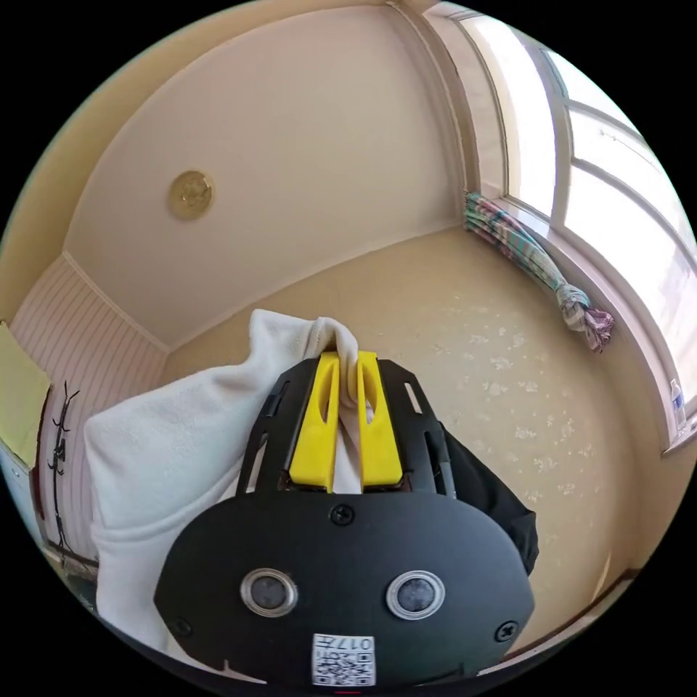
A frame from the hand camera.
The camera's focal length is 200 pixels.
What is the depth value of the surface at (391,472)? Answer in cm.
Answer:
That's 6.3 cm.
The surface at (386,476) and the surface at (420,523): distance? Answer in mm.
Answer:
Best guess: 21 mm.
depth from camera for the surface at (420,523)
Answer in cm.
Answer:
Somewhere near 4.3 cm.
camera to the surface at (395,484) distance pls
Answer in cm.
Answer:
Roughly 6.0 cm from the viewpoint.
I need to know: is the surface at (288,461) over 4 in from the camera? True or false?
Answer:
false
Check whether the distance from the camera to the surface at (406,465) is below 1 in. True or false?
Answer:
false
